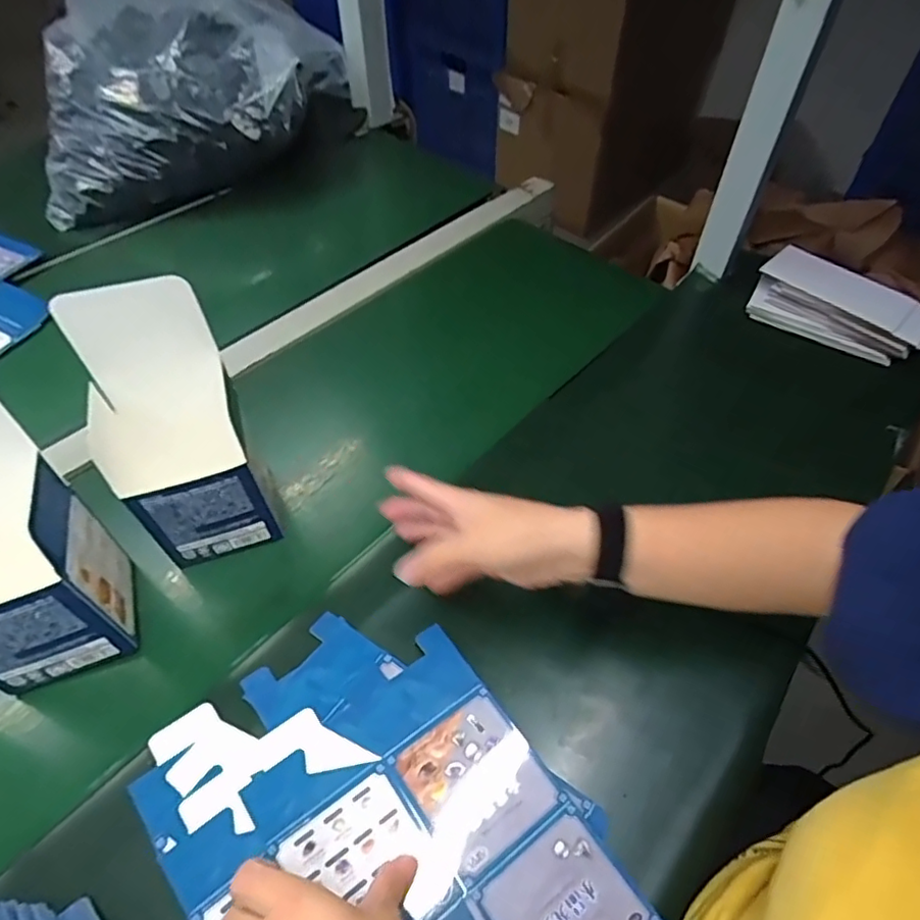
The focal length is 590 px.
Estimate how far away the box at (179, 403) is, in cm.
41.1
